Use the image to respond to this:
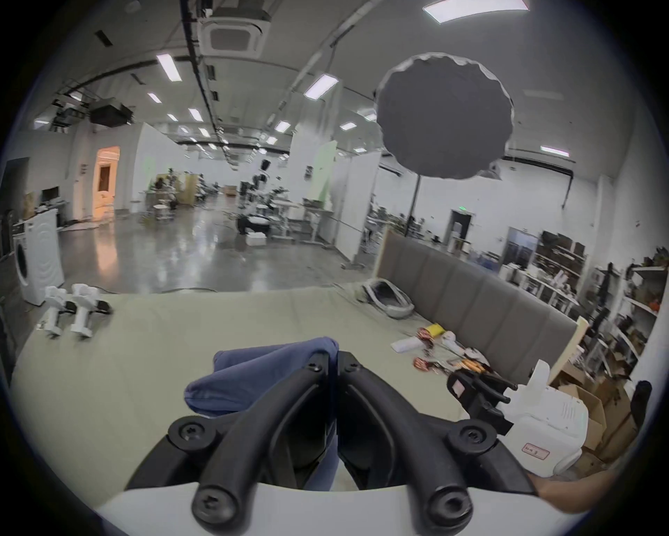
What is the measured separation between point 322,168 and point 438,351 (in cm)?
404.7

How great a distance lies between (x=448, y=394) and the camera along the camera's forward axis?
0.49 metres

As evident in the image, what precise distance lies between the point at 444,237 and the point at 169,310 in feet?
29.75

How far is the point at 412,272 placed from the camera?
1.03m

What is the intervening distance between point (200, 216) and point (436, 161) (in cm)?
592.9

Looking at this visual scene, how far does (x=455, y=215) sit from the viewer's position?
23.635ft

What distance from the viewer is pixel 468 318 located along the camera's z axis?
29.15 inches

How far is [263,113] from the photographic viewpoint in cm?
535.2

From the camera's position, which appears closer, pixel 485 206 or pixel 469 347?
pixel 469 347

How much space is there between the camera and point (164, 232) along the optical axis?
3.09m

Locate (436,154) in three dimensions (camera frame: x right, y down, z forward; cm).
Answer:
(62.2, -69.9, 98.0)

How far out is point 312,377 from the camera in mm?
81

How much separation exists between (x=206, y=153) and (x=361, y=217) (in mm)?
6701

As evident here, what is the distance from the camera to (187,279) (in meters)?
1.74

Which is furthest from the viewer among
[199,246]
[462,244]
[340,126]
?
[462,244]

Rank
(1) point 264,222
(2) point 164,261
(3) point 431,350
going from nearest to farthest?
1. (3) point 431,350
2. (2) point 164,261
3. (1) point 264,222

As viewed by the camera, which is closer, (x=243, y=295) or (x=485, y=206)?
(x=243, y=295)

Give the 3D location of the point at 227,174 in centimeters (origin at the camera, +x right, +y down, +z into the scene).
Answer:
(-380.7, -336.8, 588.3)

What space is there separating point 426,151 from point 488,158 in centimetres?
42.5

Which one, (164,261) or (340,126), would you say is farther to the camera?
(340,126)

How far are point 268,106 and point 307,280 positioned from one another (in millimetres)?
6680

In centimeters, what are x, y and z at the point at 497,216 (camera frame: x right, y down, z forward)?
(606.3, -193.7, 559.1)

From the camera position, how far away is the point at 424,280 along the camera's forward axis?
3.142 feet
